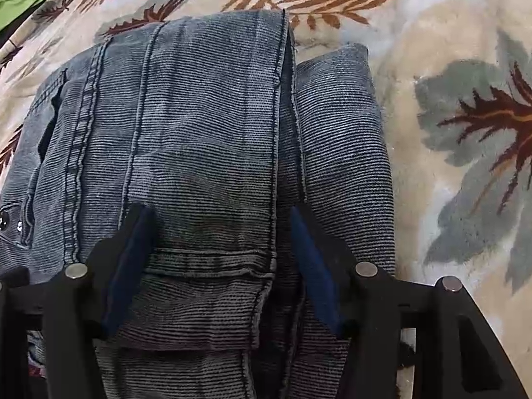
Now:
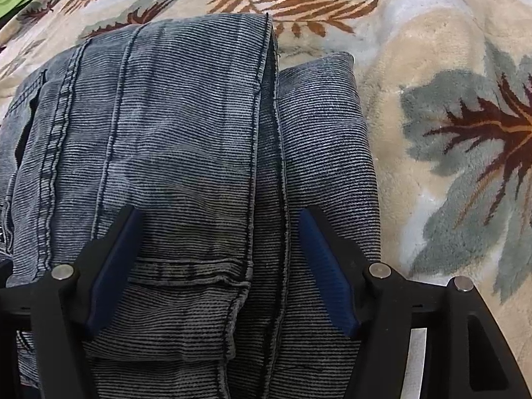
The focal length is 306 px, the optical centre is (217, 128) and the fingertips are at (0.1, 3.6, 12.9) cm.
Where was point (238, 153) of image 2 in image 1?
[259, 145]
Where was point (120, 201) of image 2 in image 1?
[144, 194]
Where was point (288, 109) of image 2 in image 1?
[305, 100]
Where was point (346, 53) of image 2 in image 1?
[360, 45]
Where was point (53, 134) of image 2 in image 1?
[78, 130]
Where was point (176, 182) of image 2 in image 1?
[199, 175]
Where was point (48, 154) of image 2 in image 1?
[73, 149]
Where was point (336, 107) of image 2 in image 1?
[351, 97]
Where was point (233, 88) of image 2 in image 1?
[253, 82]
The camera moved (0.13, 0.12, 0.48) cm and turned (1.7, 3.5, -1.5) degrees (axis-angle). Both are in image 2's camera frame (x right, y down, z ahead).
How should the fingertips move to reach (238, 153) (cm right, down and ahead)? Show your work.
Same point in image 1: (259, 145)
Lens distortion: small
With the camera's turn undone = (259, 145) rotated by (-1.7, -3.5, 1.5) degrees = (240, 155)
Disparity in x = 240 − 238 = 2 px, too small to triangulate
Depth ≈ 13.0 cm
Right of the camera = (x − centre x) × depth / focal length = (238 − 217) × 13.0 / 306 = 0.9 cm
Down from the camera = (y − centre y) × depth / focal length = (153 − 128) × 13.0 / 306 = 1.1 cm
Offset = (right, down, depth) − fingertips = (0.9, 1.1, 13.0) − (0.1, 3.6, 12.9) = (0.8, -2.5, 0.1) cm
Is that point where the fingertips would close? no
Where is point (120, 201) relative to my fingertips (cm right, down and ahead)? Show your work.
Same point in image 1: (144, 194)
Lens distortion: small
With the camera's turn undone = (144, 194) rotated by (-1.7, -3.5, 1.5) degrees = (121, 203)
Disparity in y = 203 − 201 = 2 px, too small to triangulate
Depth ≈ 12.1 cm
Right of the camera ≈ -4.1 cm
Down from the camera ≈ 3.1 cm
Offset = (right, down, depth) − fingertips = (-4.1, 3.1, 12.1) − (0.1, 3.6, 12.9) = (-4.2, -0.5, -0.8) cm
Is that point where the fingertips would close? maybe
